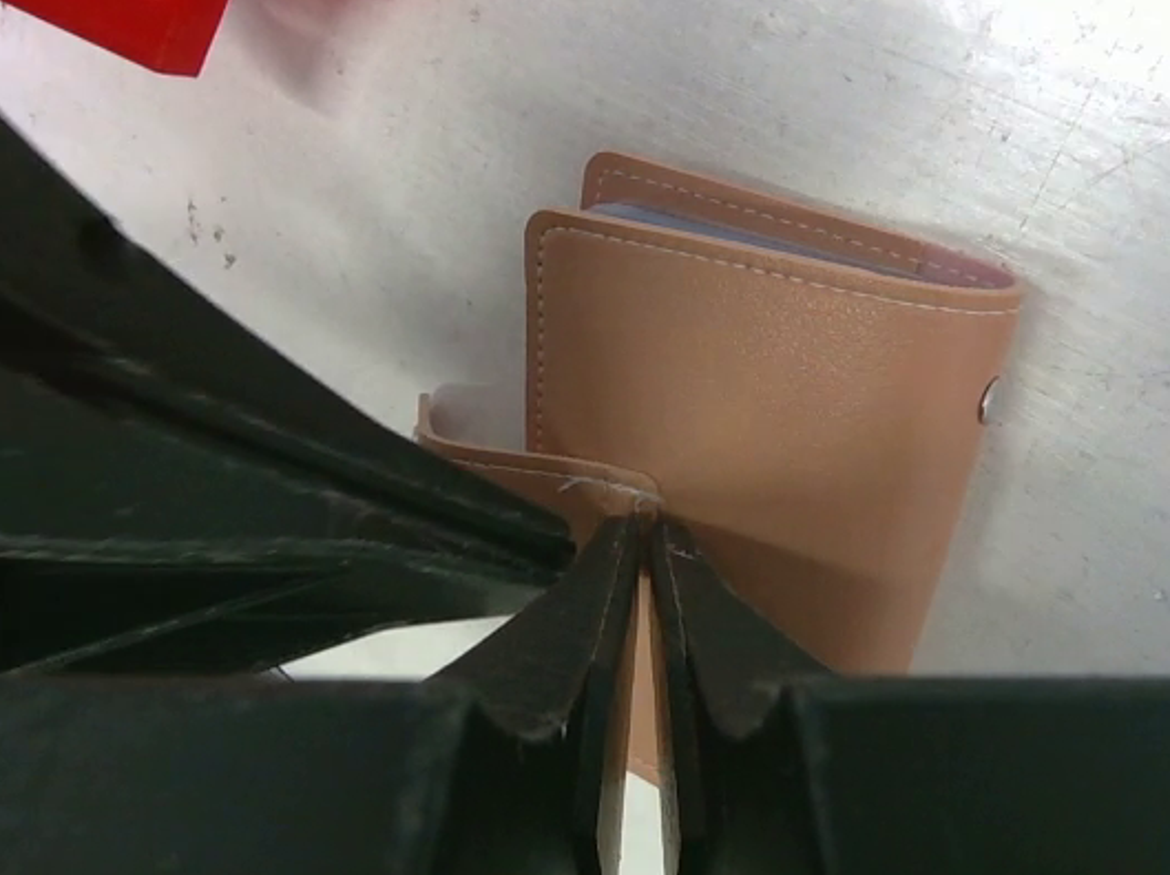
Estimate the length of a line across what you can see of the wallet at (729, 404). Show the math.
True size: about 7.4 cm
Edges: (527, 337), (965, 483)
Apparent size = sqrt((965 - 527)^2 + (483 - 337)^2) = 462 px
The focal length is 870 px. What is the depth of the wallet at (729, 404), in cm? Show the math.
Distance = focal length * true size / apparent size = 870 * 7.4 / 462 = 13.9 cm
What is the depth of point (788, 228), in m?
0.139
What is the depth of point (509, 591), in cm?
13.5
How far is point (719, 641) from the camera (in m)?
0.091
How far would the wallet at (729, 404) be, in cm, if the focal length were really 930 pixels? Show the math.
Distance = focal length * true size / apparent size = 930 * 7.4 / 462 = 14.9 cm
